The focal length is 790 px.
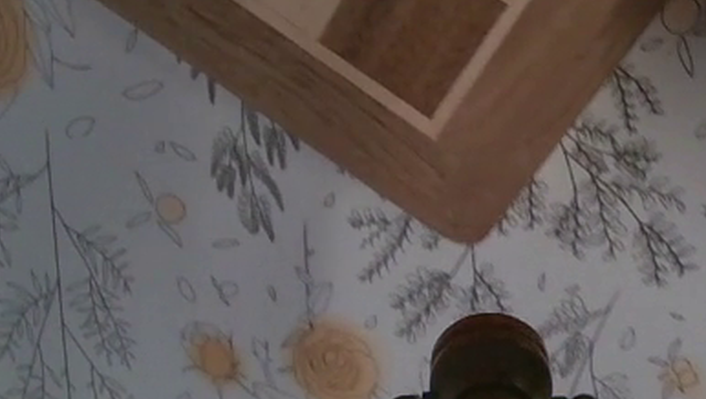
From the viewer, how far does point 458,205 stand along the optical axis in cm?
17.8

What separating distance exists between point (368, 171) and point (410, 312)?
0.056 meters

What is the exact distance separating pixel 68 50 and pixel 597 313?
0.523ft

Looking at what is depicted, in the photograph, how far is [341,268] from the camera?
0.225 meters

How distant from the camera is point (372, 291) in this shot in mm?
224

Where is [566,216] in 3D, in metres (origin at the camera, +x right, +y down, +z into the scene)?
(0.054, 0.005, 0.196)

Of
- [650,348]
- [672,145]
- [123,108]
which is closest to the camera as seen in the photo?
[672,145]

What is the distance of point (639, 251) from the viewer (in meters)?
0.193

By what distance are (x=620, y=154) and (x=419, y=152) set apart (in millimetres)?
51

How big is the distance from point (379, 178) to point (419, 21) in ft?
0.124

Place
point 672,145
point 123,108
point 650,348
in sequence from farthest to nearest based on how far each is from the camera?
point 123,108 → point 650,348 → point 672,145

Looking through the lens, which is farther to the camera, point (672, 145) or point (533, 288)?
point (533, 288)

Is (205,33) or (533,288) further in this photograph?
(533,288)

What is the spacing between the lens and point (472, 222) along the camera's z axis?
179 millimetres

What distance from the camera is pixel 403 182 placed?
0.592 feet

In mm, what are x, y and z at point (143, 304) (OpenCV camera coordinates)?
(-61, 31, 253)

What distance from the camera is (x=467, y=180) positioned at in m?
0.175

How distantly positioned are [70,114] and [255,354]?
0.284ft

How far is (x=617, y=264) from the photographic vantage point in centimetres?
19.6

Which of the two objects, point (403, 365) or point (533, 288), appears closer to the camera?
point (533, 288)

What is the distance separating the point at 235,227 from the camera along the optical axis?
0.231 meters

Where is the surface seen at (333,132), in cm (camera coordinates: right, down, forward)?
(-0.4, -1.5, 18.2)

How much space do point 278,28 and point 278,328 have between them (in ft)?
0.321
